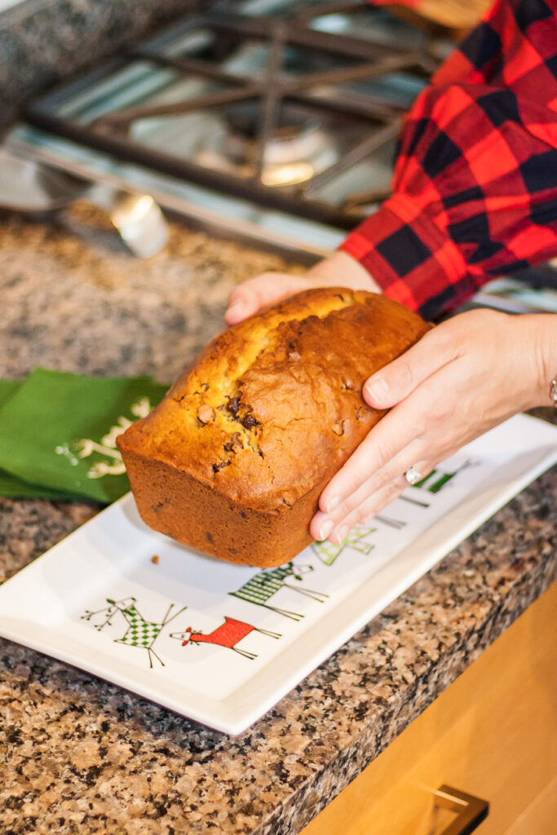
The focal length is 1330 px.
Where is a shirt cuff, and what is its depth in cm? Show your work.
Position in the image: (411, 257)
Edges: (368, 218), (462, 299)
Apparent size = sqrt((462 - 368)**2 + (299 - 218)**2) = 124 px
True size ~ 8.5 cm
Depth = focal length * true size / apparent size = 1330 * 8.5 / 124 = 91.2 cm
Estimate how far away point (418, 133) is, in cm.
92.1
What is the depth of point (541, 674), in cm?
87.1
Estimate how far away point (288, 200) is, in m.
1.057
